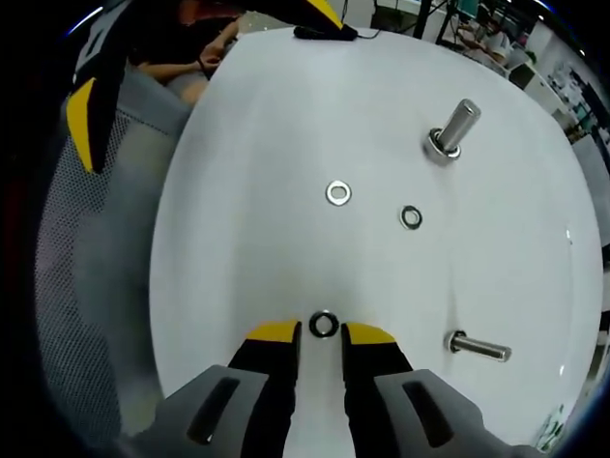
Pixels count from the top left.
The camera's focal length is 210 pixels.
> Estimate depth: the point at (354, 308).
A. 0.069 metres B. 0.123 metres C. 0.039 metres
B
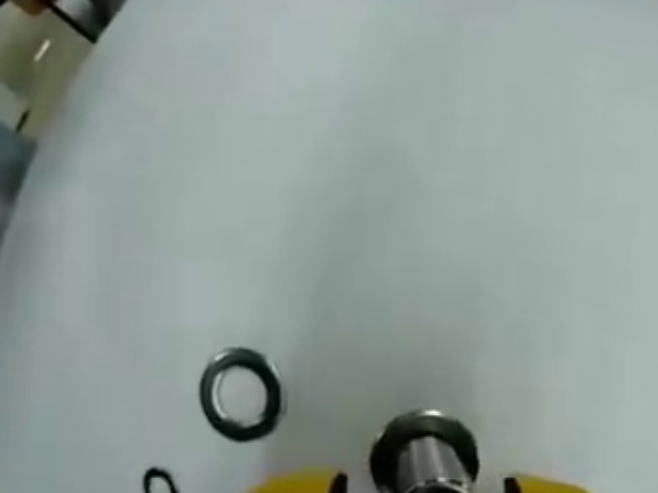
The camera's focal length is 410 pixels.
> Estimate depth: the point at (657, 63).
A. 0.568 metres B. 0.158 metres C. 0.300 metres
B
